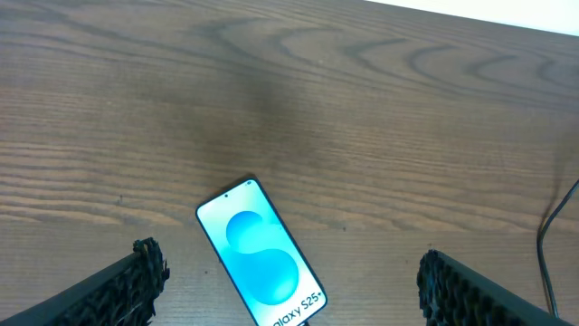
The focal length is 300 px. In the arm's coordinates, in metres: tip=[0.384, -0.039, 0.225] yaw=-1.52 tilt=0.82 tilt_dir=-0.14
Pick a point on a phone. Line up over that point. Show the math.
Phone: pixel (274, 279)
Spot straight below the gripper: (246, 267)
Offset right in the picture ≈ 0.028 m
Offset up in the picture ≈ -0.011 m
Picture right, in the arm's axes = (cos(yaw), sin(yaw)) = (cos(-1.52), sin(-1.52)) = (0.051, -0.999)
Picture up, in the arm's axes = (-sin(yaw), cos(yaw)) = (0.999, 0.051)
Move = offset right * picture right + offset up * picture up = 0.028 * (0.051, -0.999) + (-0.011) * (0.999, 0.051) = (-0.010, -0.029) m
New position = tip + move = (0.384, -0.039) + (-0.010, -0.029) = (0.374, -0.068) m
Distance to move = sqrt((-0.010)^2 + (-0.029)^2) = 0.031 m
Lined up to begin with (within 0.02 m)? 0.031 >= 0.02, so no
